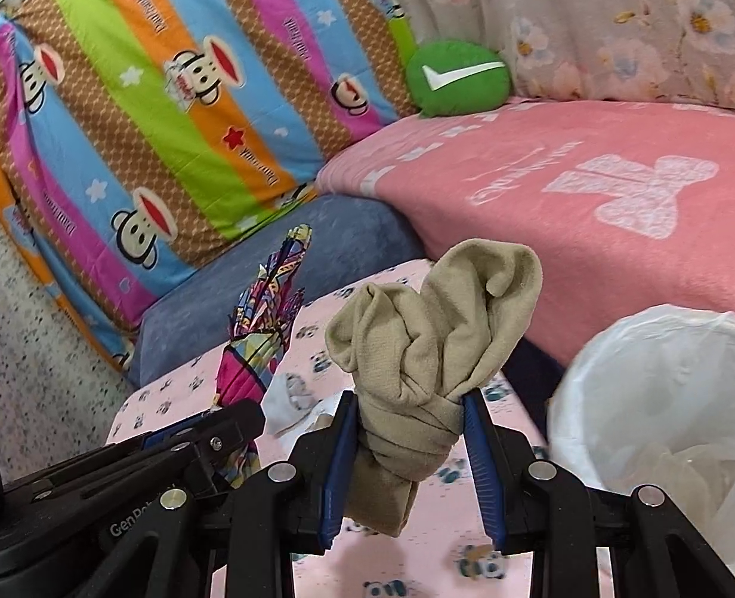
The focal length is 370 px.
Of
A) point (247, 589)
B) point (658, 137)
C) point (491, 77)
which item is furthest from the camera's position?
point (491, 77)

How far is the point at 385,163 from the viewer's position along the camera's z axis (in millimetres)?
898

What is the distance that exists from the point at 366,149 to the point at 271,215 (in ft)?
1.163

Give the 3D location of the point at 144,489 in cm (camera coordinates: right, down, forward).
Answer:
(-6.0, 4.8, 7.4)

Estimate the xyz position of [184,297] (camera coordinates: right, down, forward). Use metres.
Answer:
(-0.499, -0.008, 0.918)

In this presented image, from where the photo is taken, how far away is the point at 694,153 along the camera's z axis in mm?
399

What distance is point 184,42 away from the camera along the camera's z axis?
73.9 cm

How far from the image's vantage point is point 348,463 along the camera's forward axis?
0.310 feet

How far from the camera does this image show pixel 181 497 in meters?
0.068

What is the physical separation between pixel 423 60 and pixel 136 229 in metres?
1.058

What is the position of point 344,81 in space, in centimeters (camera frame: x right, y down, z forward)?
(-9.1, -68.9, 103.4)

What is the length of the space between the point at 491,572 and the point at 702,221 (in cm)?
42.9

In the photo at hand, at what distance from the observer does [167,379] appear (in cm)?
61.2

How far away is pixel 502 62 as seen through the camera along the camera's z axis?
1.015 m

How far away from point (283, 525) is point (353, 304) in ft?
0.246

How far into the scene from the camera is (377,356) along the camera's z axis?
0.368 ft

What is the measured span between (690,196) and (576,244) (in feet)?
0.633

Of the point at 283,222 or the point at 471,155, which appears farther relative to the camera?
the point at 283,222

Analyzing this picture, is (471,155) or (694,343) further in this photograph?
(471,155)

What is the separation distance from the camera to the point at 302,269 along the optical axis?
79.2 centimetres

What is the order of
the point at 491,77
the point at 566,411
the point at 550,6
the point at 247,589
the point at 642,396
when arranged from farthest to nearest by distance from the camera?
the point at 491,77, the point at 550,6, the point at 642,396, the point at 566,411, the point at 247,589

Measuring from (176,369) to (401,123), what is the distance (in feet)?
3.304

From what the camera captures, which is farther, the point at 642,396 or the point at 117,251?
the point at 117,251
